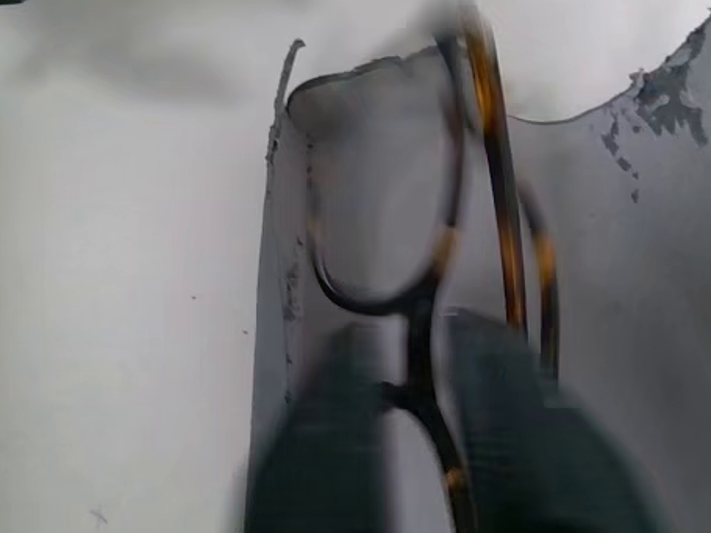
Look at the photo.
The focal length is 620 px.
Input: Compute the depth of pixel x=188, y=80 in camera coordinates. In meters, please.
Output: 0.204
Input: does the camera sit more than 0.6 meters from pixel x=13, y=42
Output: no
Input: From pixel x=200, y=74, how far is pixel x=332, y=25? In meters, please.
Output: 0.046
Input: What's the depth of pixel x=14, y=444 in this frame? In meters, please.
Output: 0.154
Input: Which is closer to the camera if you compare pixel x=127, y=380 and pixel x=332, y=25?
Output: pixel x=127, y=380
